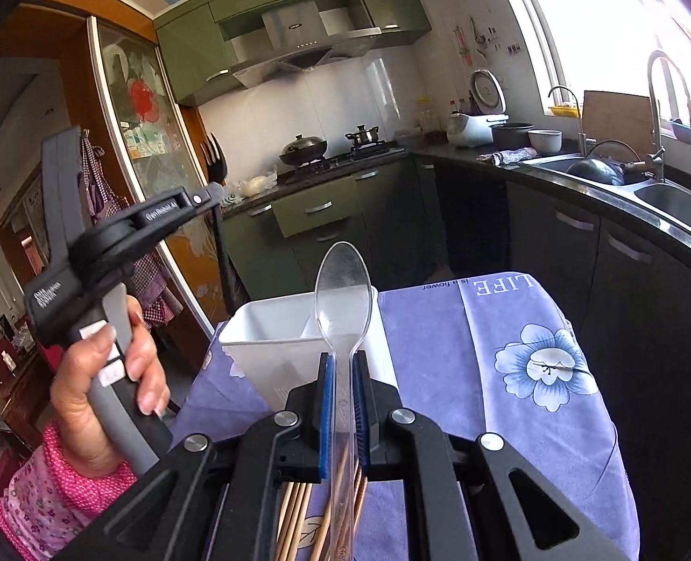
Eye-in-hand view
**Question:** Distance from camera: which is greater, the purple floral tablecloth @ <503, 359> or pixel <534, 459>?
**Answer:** purple floral tablecloth @ <503, 359>

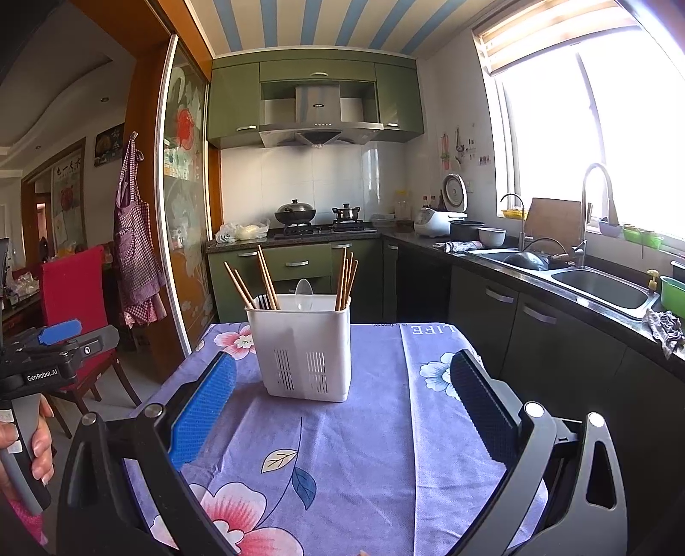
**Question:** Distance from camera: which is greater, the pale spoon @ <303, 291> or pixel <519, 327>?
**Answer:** pixel <519, 327>

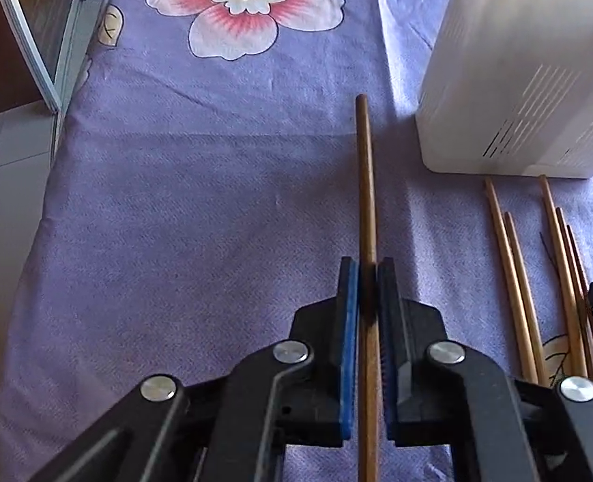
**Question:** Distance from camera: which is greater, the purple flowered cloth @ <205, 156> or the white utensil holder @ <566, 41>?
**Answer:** purple flowered cloth

